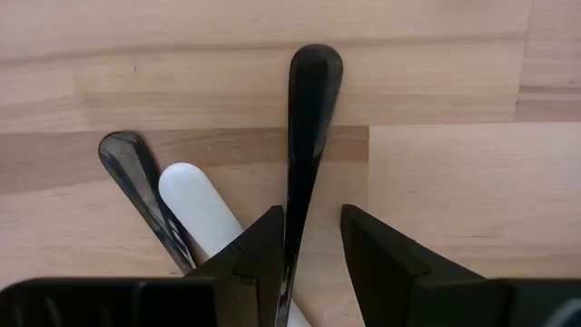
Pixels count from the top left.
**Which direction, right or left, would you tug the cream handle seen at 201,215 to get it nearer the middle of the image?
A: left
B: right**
B

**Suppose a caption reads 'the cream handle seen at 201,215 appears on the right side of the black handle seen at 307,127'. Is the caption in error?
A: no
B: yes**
B

